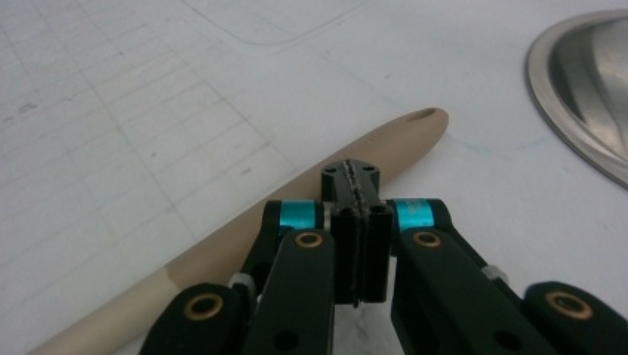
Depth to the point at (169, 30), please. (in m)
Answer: 0.202
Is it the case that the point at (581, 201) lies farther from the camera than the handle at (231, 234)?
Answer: Yep
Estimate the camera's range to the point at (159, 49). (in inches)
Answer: 7.5
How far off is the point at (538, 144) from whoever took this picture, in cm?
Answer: 13.7
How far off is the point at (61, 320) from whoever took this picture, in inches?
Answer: 4.1
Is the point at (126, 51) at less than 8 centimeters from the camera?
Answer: Nope
